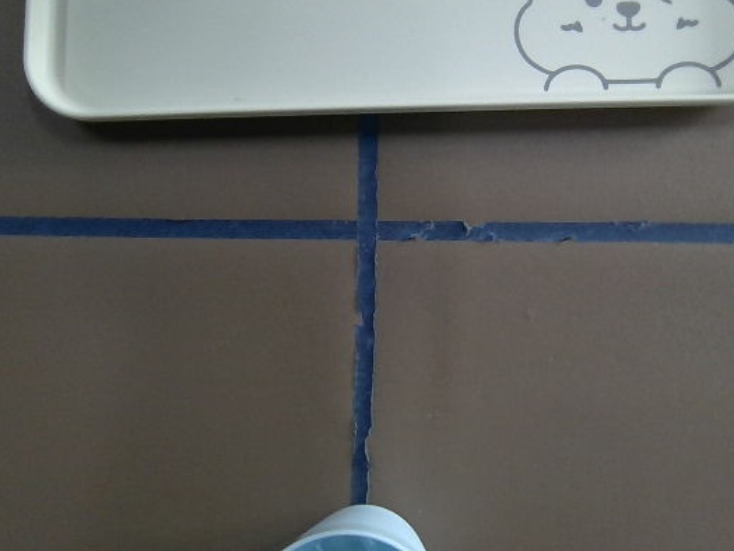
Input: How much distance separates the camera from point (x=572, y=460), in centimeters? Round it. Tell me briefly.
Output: Estimated at 30 cm.
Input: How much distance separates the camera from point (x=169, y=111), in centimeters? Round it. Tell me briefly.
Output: Estimated at 33 cm.
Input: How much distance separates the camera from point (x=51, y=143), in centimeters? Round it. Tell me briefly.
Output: Estimated at 34 cm.
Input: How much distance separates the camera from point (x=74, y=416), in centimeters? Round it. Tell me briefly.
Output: Estimated at 33 cm.
